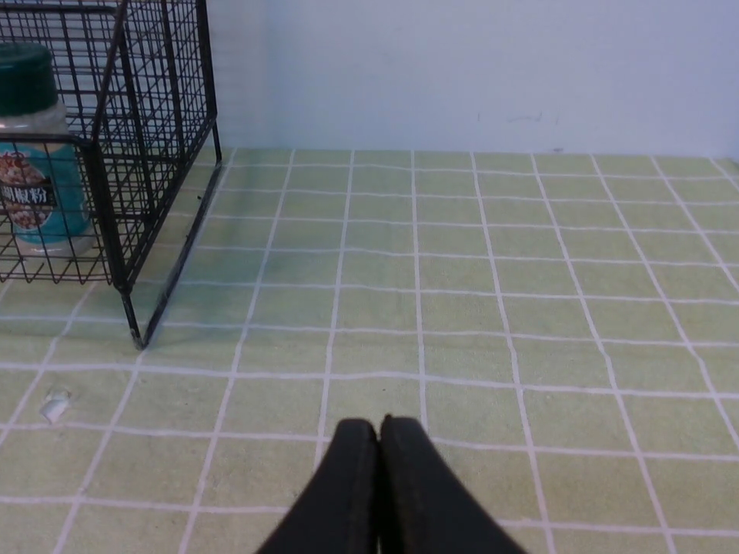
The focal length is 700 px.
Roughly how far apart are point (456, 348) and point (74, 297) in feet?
0.722

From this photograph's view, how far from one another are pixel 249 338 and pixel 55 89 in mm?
153

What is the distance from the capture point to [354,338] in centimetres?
37.4

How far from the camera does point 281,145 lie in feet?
1.868

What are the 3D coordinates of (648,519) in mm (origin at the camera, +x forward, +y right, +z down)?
(283, 112, 98)

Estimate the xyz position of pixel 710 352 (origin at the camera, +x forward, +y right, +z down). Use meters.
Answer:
(0.371, 0.179, 0.039)

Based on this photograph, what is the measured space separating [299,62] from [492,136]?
162 millimetres

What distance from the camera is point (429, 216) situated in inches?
18.99

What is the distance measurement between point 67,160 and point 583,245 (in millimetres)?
311

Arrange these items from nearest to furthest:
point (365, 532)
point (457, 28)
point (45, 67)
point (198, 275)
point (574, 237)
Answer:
point (365, 532)
point (45, 67)
point (198, 275)
point (574, 237)
point (457, 28)

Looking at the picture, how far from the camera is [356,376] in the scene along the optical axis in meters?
0.350

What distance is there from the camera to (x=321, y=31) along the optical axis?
0.517 meters

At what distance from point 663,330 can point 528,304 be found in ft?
0.239

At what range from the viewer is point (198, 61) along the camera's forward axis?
1.644ft

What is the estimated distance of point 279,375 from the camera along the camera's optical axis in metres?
0.350

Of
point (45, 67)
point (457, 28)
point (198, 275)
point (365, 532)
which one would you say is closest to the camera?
point (365, 532)

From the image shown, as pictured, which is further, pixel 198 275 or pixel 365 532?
pixel 198 275

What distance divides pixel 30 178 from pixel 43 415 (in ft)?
0.388

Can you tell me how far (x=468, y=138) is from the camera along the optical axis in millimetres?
562

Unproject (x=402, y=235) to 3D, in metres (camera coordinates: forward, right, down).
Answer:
(0.463, 0.022, -0.028)

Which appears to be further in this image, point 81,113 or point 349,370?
point 81,113

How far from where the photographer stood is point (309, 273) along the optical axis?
424 mm

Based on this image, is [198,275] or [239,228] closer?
[198,275]
